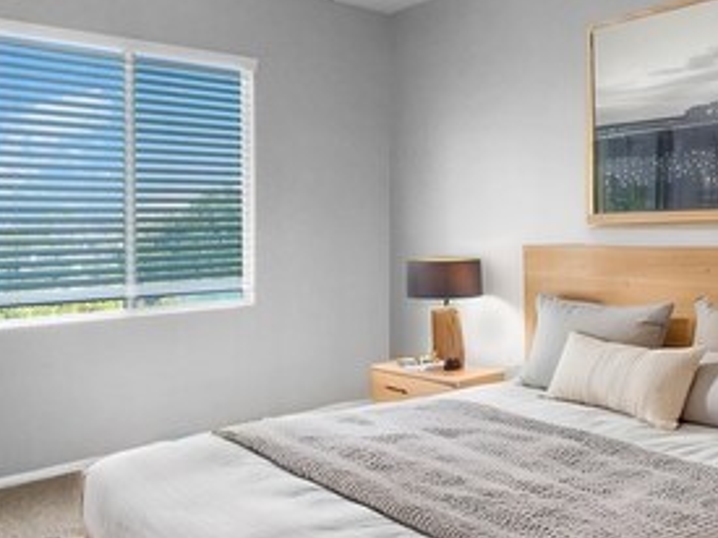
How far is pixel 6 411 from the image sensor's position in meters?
3.75

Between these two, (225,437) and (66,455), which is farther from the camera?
(66,455)

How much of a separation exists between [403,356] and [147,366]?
5.94 feet

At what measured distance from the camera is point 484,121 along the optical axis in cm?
453

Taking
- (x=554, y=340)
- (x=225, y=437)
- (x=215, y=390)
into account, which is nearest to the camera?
(x=225, y=437)

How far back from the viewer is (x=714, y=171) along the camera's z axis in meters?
3.44

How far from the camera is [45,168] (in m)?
3.86

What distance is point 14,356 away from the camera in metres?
3.77

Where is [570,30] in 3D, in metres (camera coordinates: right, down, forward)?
(1.14, -1.29, 4.03)

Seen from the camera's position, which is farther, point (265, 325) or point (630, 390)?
point (265, 325)

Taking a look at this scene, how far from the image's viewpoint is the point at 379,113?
5.17 metres

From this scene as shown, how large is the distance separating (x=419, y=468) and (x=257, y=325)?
8.21 feet

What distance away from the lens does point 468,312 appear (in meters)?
4.72

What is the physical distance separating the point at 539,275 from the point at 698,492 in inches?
83.3

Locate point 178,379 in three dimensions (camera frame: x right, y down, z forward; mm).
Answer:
(-1037, 633, 4348)

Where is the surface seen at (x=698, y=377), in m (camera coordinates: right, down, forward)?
(1.29, 0.41, 2.88)

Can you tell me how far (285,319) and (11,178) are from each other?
1.81 metres

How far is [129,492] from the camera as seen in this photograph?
2.23 meters

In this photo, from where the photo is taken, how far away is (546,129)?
4171mm

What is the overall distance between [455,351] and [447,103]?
158 centimetres

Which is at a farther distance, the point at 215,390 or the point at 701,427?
the point at 215,390

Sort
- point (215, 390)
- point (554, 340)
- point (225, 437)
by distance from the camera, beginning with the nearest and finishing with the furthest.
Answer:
point (225, 437) → point (554, 340) → point (215, 390)

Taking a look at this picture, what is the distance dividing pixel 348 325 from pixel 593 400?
2.27 metres
